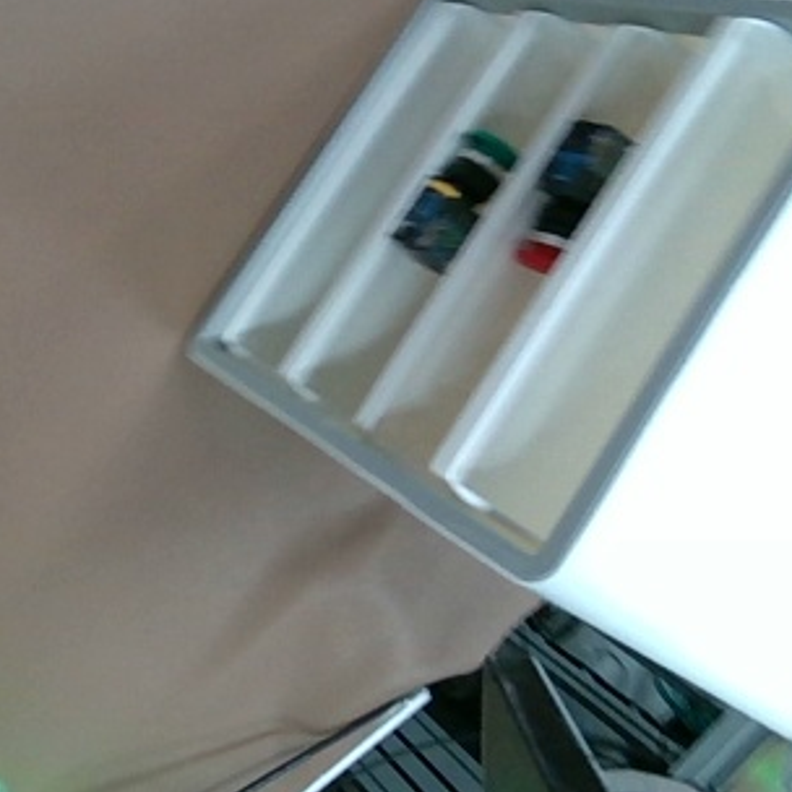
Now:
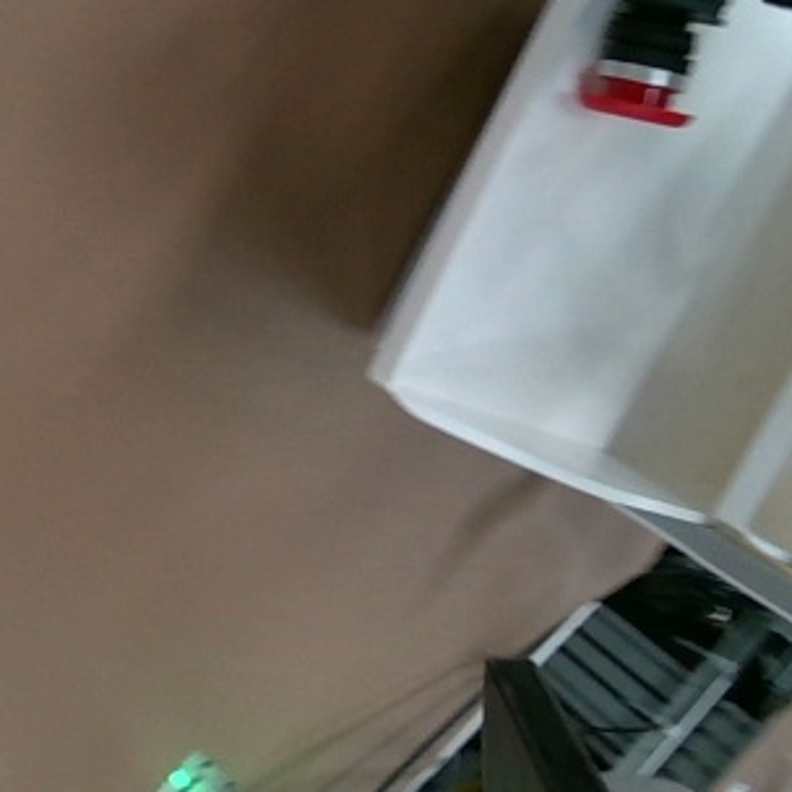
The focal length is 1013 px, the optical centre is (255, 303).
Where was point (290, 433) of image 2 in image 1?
[98, 423]
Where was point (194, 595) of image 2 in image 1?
out of view
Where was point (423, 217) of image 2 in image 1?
[242, 239]
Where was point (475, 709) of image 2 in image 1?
[288, 788]
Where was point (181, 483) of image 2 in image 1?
out of view
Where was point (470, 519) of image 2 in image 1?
[285, 564]
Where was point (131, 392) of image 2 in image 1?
out of view
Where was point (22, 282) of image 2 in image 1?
out of view
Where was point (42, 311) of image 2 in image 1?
out of view
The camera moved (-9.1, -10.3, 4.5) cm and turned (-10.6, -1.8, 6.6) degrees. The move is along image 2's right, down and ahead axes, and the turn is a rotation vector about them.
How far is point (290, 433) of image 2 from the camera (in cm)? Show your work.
Match in image 1: (98, 423)
Lens distortion: small
Without the rotation = (98, 423) rotated by (10.6, 1.8, -6.6) degrees = (135, 250)
Shift in y = 250 - 433 = -183 px
Pixels from centre = 250 - 303 = -53 px
Depth = (focal length × move down - pixels from centre × move ahead) / shift = (1013 × (-10.3) - (-53) × 4.5) / (-183) = (-10433.9 - (-238.5)) / (-183) = -10195.4 / (-183) = 55.7 cm
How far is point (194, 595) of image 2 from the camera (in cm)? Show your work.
Match in image 1: out of view, so can't triangulate
Estimated depth ≈ 56.9 cm
